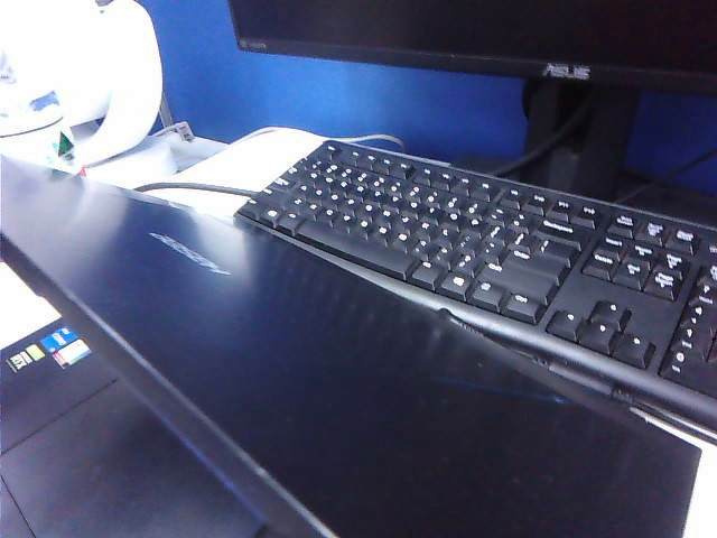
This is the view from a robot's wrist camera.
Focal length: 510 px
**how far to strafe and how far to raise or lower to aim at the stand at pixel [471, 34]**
Right 7.6 cm / up 3.3 cm.

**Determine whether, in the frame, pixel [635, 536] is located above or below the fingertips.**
Below.

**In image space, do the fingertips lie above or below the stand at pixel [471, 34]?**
Below.

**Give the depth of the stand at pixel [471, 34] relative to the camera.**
35.9 cm.

